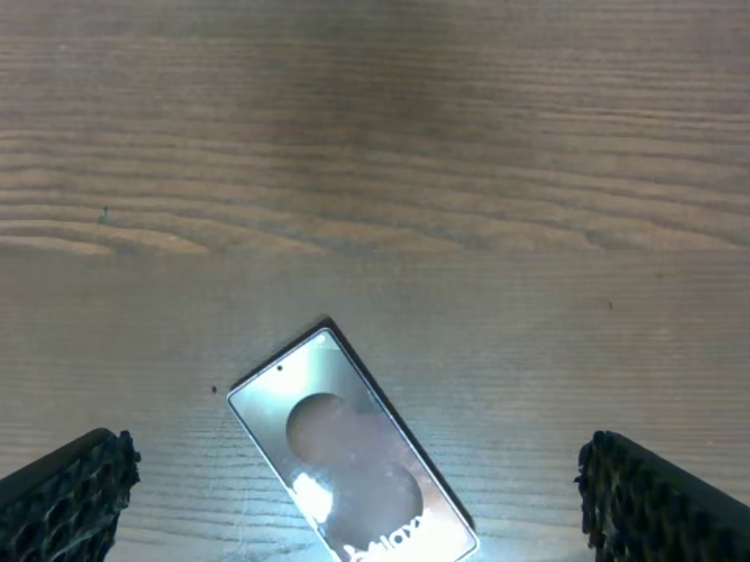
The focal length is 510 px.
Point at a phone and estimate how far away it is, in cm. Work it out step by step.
Location: (325, 428)
Opposite edges: (297, 503), (406, 430)
Apparent size = √((406 − 297)² + (503 − 430)²) = 131 px
Physical size ≈ 7.9 cm
Depth = focal length × physical size ÷ apparent size = 510 × 7.9 ÷ 131 = 30.8 cm
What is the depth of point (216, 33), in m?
0.326
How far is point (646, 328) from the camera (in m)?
0.321
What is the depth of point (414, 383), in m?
0.317
